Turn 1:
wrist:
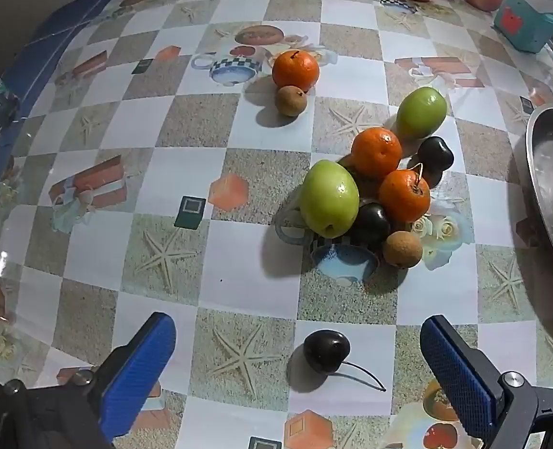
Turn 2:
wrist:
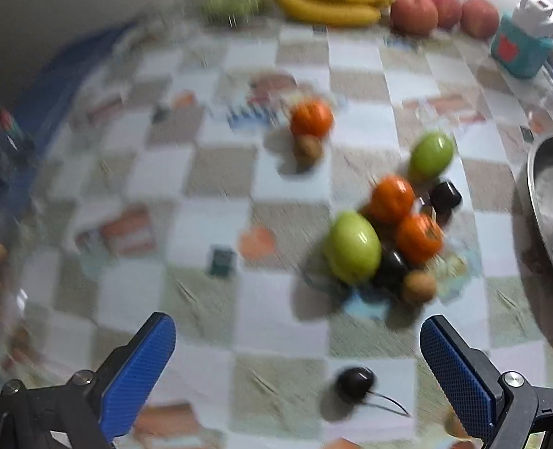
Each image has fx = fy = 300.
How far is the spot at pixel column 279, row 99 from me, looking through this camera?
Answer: ~29 centimetres
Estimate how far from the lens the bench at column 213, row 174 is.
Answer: ~26 centimetres
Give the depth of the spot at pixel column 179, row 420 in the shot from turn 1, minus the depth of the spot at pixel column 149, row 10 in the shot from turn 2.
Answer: -24 centimetres
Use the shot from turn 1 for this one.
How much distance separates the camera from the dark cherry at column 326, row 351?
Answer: ~16 centimetres
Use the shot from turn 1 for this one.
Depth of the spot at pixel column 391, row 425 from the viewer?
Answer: ~15 centimetres
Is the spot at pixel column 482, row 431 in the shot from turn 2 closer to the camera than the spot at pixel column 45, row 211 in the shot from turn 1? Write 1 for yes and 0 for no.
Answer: 1
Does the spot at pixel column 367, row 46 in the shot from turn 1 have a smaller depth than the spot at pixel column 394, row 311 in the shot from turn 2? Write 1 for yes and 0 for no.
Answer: 0
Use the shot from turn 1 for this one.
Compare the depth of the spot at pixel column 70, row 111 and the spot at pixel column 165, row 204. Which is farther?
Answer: the spot at pixel column 70, row 111
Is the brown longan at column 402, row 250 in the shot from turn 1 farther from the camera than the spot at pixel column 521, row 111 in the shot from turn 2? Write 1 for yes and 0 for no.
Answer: 0
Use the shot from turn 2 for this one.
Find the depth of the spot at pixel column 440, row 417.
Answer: ~16 centimetres
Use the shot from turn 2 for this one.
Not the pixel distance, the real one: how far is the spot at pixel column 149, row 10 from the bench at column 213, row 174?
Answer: ~42 centimetres
